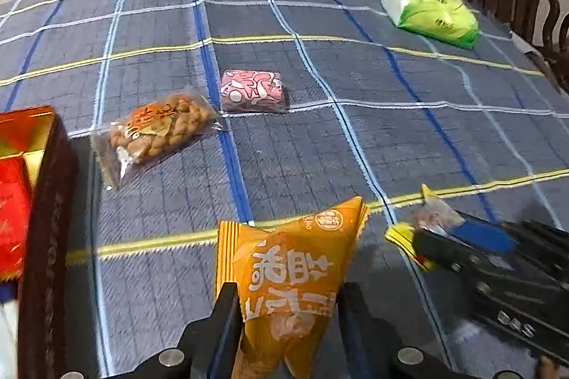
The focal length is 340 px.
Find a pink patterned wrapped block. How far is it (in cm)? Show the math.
Position in the image: (253, 92)
Edges: (219, 91), (286, 90)
Size in the image = sqrt((286 - 219)^2 + (91 - 90)^2) = 67 px
Real size: about 5.4 cm
Distance from the camera = focal length * real size / size in the image = 340 * 5.4 / 67 = 27.4 cm
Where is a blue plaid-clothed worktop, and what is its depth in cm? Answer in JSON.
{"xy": [404, 140], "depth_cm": 29.2}
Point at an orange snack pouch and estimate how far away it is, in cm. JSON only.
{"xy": [288, 273], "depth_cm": 10.3}
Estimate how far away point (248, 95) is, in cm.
25.8
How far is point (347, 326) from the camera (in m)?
0.095
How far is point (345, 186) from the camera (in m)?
0.252
